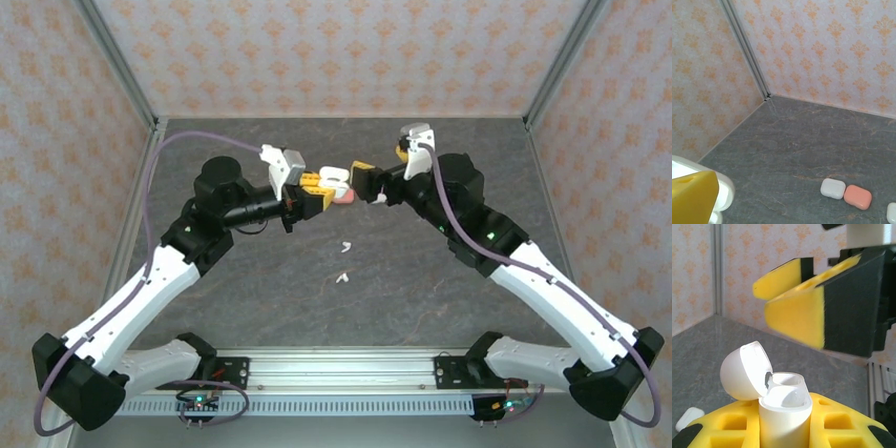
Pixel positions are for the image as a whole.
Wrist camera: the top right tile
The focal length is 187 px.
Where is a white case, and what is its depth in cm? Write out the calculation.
Position in the image: (833, 188)
Edge pixels: (821, 185), (844, 191)
Span in pixels = √((844 − 821)² + (191 − 185)²) = 24 px
Actual span ≈ 5.9 cm
Depth = focal length × actual span / span in pixels = 187 × 5.9 / 24 = 46.0 cm
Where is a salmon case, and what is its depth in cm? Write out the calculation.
Position in the image: (857, 197)
Edge pixels: (845, 192), (870, 202)
Span in pixels = √((870 − 845)² + (202 − 192)²) = 27 px
Actual span ≈ 5.9 cm
Depth = focal length × actual span / span in pixels = 187 × 5.9 / 27 = 40.9 cm
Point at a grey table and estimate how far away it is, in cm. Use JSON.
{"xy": [812, 140], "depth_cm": 61.8}
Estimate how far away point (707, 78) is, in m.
0.714
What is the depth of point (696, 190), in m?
0.077
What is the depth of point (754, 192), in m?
0.513
